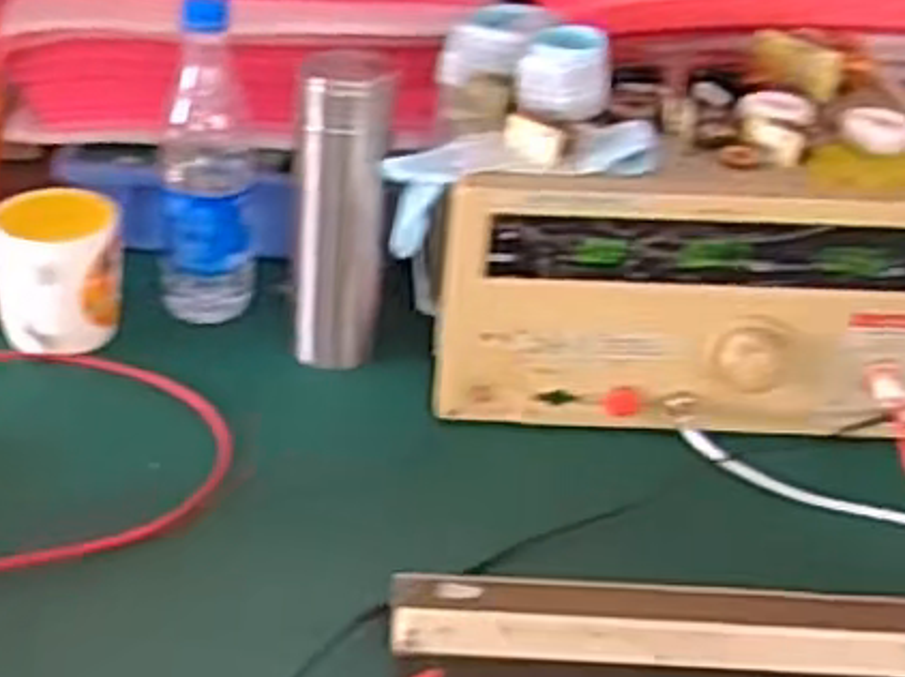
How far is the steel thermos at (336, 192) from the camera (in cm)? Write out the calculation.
Edge pixels: (348, 52), (330, 370)
Actual size across the line of sight ≈ 21.2 cm
Size in pixels = √((348 - 330)² + (370 - 52)²) = 319 px
Focal length ≈ 1240 px
Distance = focal length × actual size / size in pixels = 1240 × 21.2 / 319 = 82.4 cm
